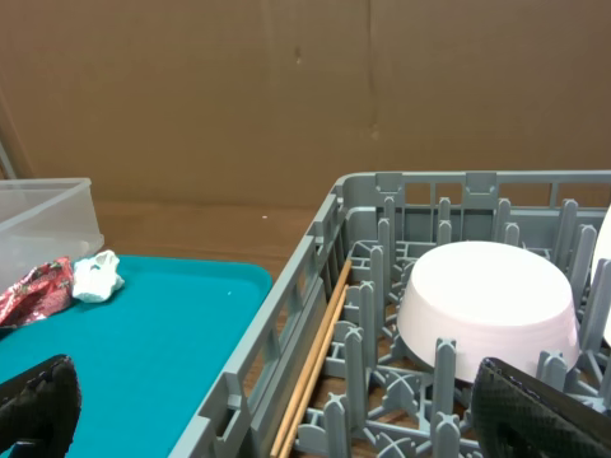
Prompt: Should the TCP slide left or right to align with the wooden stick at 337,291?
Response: right

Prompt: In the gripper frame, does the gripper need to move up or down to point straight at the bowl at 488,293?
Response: down

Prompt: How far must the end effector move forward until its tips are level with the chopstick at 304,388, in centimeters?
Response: roughly 14.8 centimeters

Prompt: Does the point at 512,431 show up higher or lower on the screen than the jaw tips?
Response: lower

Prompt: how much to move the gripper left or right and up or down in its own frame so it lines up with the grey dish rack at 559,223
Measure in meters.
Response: right 0.284 meters; down 0.096 meters

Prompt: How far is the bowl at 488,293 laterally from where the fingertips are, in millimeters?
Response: right 134 millimeters

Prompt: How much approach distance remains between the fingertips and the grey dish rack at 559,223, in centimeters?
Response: roughly 30.6 centimeters

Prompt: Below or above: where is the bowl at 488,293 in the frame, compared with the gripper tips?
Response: above

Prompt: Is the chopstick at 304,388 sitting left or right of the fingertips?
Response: right

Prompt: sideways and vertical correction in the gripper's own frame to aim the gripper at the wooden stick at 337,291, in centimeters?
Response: right 5.9 centimeters; down 14.9 centimeters

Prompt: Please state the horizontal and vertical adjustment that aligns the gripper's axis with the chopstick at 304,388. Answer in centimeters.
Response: right 2.1 centimeters; down 15.5 centimeters

